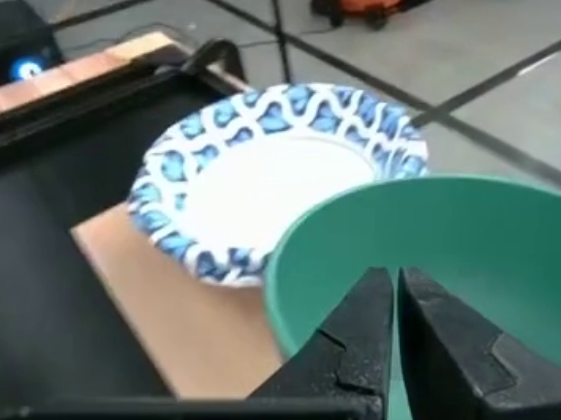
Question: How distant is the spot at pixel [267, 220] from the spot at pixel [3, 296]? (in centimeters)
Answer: Straight line: 21.4 centimeters.

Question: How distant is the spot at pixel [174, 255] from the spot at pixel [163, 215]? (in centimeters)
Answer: Straight line: 3.4 centimeters.

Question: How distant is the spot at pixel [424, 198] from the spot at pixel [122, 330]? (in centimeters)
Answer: Straight line: 24.4 centimeters.

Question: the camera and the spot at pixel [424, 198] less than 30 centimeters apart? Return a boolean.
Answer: true

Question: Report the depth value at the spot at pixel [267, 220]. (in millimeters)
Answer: Depth: 364 millimeters.

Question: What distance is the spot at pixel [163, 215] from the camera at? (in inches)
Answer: Somewhere near 12.3 inches.

